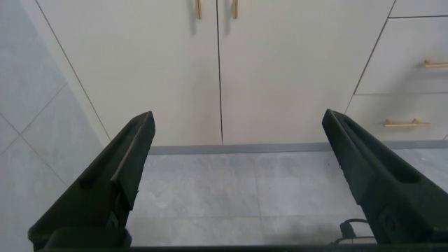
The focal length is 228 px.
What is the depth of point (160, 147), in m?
0.980
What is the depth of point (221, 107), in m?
0.766
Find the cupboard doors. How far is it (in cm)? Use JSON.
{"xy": [280, 63], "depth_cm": 64.9}
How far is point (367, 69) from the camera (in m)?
0.665
